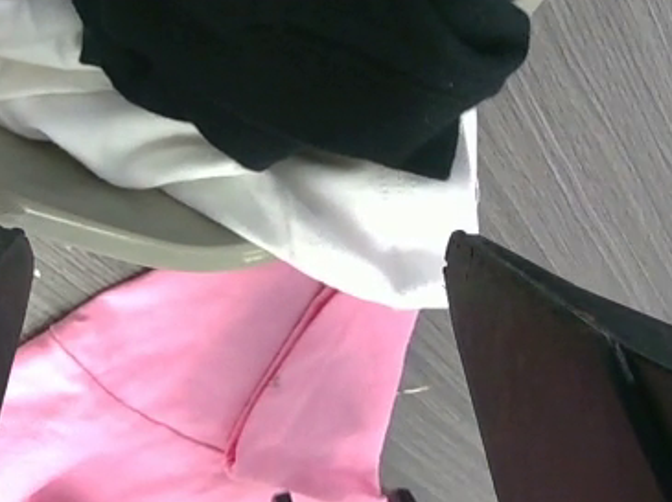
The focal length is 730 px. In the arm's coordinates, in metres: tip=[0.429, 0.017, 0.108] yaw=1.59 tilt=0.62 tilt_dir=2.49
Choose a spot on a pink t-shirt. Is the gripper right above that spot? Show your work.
Pink t-shirt: at (190, 396)
Where the gripper would land: (170, 165)
Error right in the image ≈ 0.020 m
Error up in the image ≈ -0.121 m
Image right, in the arm's axes = (cos(yaw), sin(yaw)) = (cos(1.59), sin(1.59)) = (-0.019, 1.000)
Image up, in the arm's axes = (-sin(yaw), cos(yaw)) = (-1.000, -0.019)
Move = error right × image right + error up × image up = 0.020 × (-0.019, 1.000) + (-0.121) × (-1.000, -0.019) = (0.121, 0.022) m
Target = tip + move = (0.429, 0.017) + (0.121, 0.022) = (0.550, 0.039) m
Length of the move = √(0.121² + 0.022²) = 0.123 m
Lined up (within 0.02 m)? 0.123 ≥ 0.02, so no
